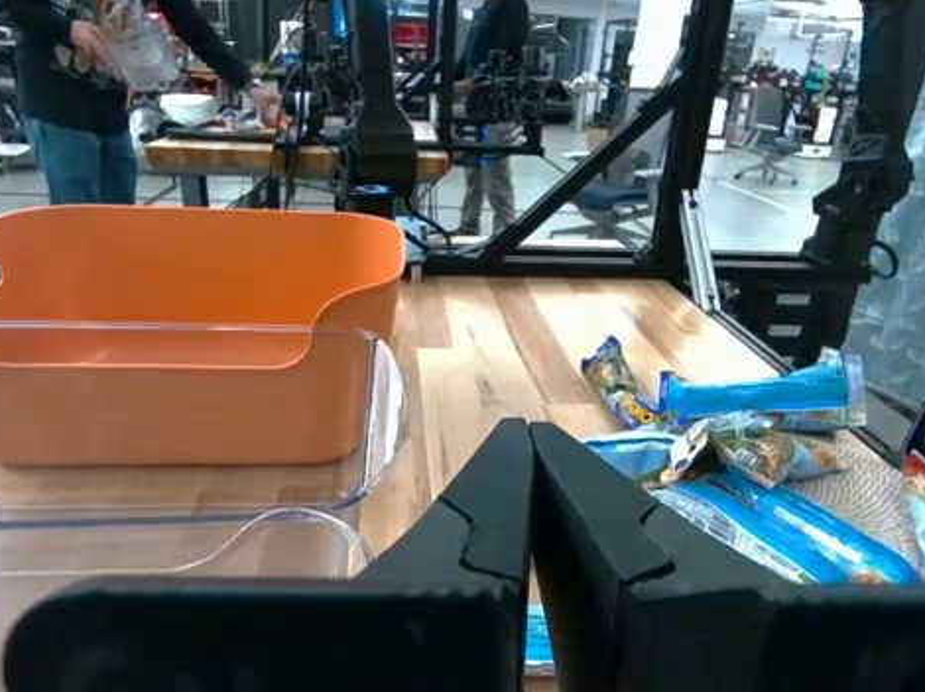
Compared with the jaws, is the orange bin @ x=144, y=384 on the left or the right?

Left

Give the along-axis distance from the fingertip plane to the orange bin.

Approximately 0.218 m

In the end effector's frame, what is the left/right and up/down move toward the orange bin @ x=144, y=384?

0.192 m to the left, 0.082 m down

